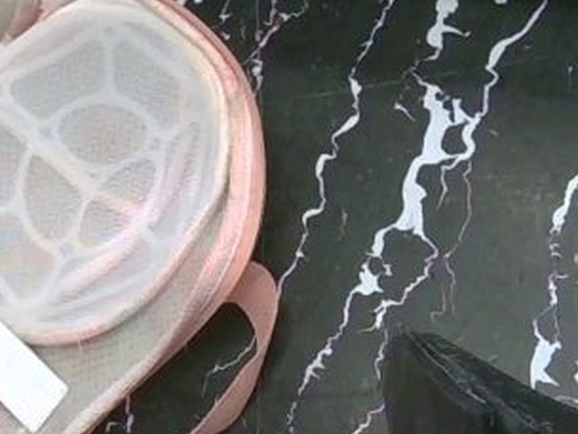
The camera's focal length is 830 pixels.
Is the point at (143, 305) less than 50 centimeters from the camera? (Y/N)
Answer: Y
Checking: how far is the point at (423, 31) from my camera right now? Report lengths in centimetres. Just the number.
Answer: 34.9
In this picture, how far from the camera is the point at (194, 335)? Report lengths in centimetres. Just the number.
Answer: 31.5
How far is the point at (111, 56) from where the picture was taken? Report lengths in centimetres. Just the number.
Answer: 34.5
